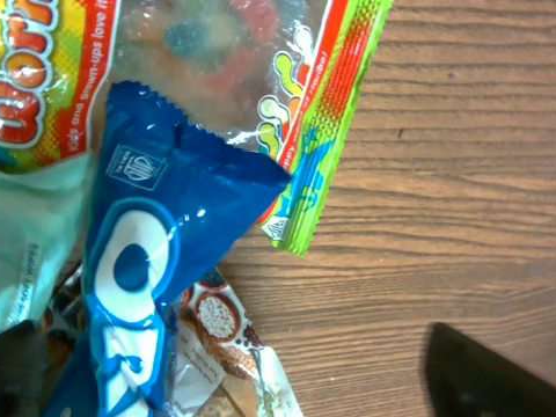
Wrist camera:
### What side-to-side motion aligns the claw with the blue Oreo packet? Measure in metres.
left: 0.012

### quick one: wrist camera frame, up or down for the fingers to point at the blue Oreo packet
up

